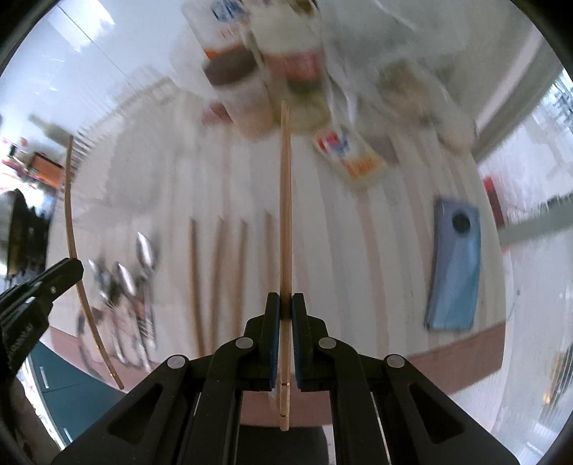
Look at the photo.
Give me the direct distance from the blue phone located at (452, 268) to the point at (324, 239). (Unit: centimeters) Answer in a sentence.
The blue phone located at (452, 268) and the point at (324, 239) are 16.1 cm apart.
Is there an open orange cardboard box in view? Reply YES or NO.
NO.
